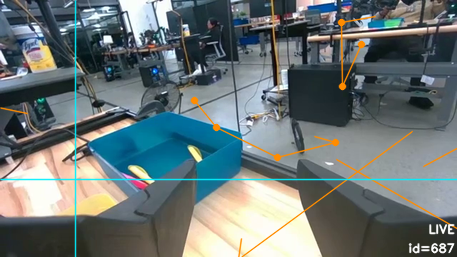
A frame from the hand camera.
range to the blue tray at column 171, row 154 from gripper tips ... 415 millimetres
